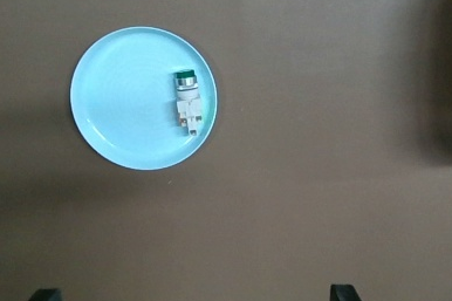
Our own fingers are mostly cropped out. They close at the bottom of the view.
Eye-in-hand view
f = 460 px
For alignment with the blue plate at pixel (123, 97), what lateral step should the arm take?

0.125 metres left

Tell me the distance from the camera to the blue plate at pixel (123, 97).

0.585 metres

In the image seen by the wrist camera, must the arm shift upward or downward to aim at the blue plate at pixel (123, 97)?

Up

